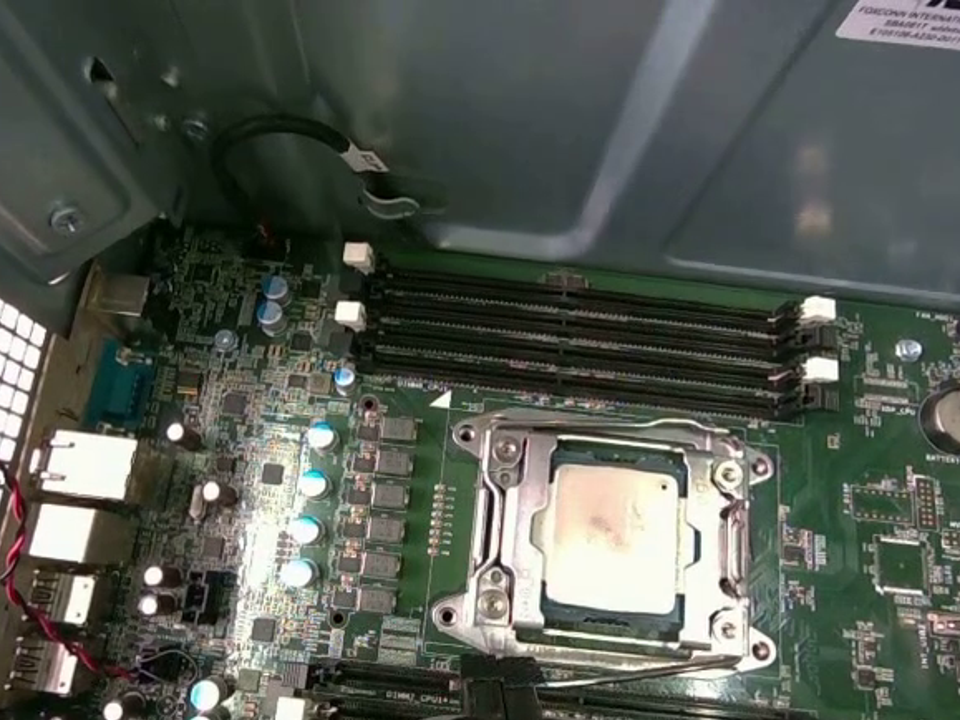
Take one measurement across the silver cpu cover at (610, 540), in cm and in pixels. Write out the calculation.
Actual size ≈ 7.4 cm
Edges: (602, 667), (618, 422)
Size in the image = √((618 − 602)² + (667 − 422)²) = 246 px
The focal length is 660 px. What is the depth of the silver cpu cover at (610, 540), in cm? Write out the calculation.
Distance = focal length × actual size / size in the image = 660 × 7.4 / 246 = 19.9 cm
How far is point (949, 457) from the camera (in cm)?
21.2
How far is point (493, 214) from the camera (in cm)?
21.0
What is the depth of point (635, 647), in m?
0.191
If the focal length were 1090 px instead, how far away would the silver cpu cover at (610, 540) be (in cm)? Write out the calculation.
Distance = focal length × actual size / size in the image = 1090 × 7.4 / 246 = 32.8 cm
